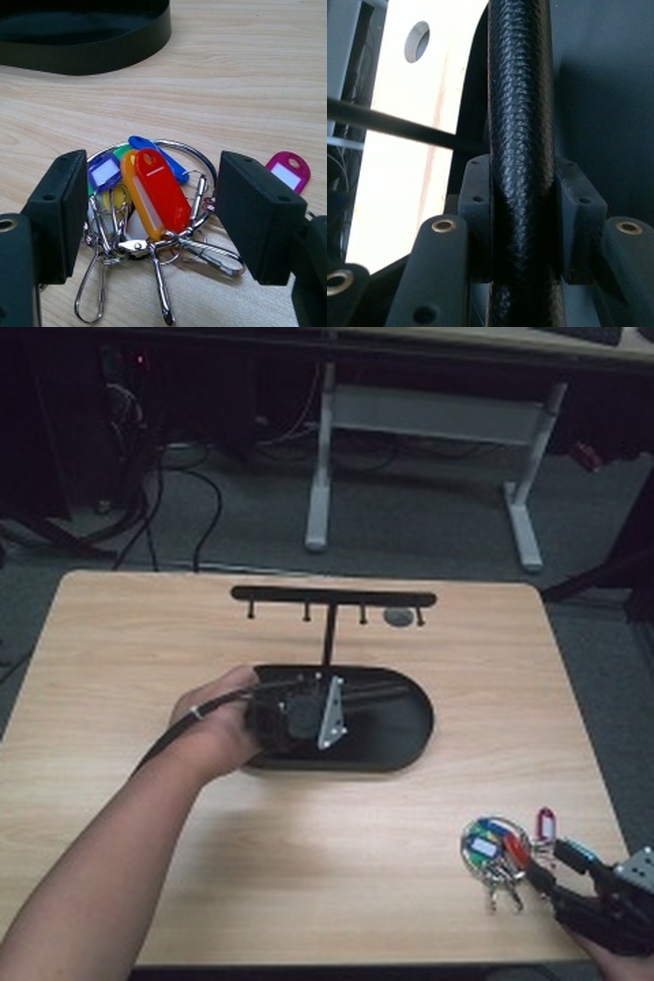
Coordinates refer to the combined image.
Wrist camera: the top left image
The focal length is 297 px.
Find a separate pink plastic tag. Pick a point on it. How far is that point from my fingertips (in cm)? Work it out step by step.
Where the fingertips would meet: at (152, 180), depth ≈ 11.2 cm
Separate pink plastic tag: at (289, 169), depth ≈ 15.7 cm
Forward = object depth − fingertip depth = 15.7 − 11.2 = 4.5 cm
Right of the fingertips ≈ 7.7 cm
Down from the fingertips ≈ -0.3 cm
Distance = √(forward² + right² + down²) = √(4.5² + 7.7² + (-0.3)²) = 8.9 cm
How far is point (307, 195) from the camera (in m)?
0.153
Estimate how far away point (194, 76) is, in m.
0.248
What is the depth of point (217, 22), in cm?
31.5
